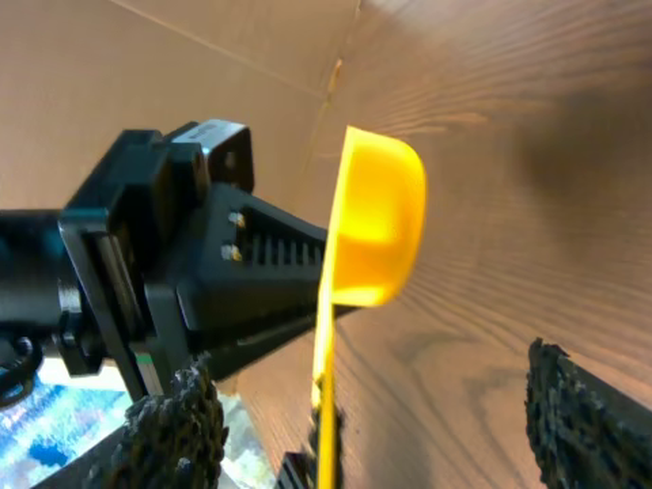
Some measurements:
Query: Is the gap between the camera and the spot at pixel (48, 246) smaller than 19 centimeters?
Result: Yep
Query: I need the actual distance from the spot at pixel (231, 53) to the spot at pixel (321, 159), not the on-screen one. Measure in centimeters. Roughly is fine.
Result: 25 centimeters
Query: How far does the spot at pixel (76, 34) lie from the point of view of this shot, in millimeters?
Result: 708 millimeters
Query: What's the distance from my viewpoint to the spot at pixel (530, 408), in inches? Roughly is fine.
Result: 3 inches
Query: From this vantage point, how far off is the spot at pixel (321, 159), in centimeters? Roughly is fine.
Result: 79 centimeters
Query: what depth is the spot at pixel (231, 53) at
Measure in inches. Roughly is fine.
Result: 31 inches
